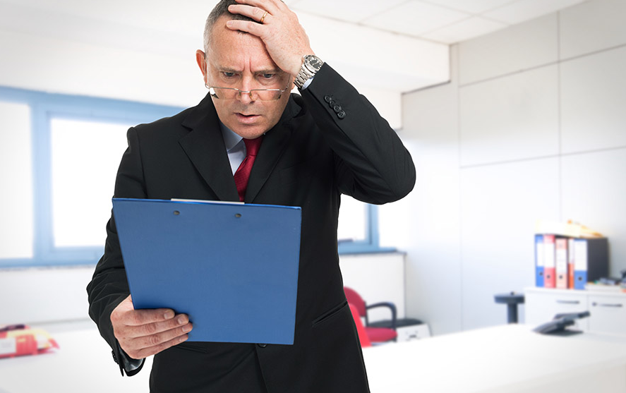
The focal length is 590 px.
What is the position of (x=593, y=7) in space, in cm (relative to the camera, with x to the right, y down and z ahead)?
(222, -150, 466)

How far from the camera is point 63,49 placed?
4301 mm

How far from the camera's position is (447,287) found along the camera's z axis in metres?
5.86

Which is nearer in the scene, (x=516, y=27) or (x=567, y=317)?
(x=567, y=317)

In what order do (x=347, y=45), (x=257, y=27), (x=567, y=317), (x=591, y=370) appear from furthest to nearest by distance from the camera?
(x=347, y=45) → (x=567, y=317) → (x=591, y=370) → (x=257, y=27)

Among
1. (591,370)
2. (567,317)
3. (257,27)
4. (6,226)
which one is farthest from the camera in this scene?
(6,226)

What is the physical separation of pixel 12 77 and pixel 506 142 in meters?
4.07

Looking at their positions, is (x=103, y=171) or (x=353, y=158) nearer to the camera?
(x=353, y=158)

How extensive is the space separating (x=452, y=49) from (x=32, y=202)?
407 centimetres

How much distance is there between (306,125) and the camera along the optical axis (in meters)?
1.16

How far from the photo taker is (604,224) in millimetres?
4561

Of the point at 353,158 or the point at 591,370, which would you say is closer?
the point at 353,158

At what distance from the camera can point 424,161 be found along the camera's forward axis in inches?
244

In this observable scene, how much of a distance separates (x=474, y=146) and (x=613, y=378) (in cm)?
342

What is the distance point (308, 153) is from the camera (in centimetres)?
113

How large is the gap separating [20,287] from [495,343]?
125 inches

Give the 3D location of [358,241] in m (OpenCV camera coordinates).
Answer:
(0.50, 0.49, 6.43)

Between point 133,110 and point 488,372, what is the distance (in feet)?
12.1

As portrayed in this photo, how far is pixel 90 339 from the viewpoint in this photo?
2668 mm

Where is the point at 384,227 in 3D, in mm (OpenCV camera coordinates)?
(793, 346, 6534)

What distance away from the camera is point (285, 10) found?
1036mm

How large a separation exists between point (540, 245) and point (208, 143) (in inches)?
160

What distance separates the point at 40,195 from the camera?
4281mm
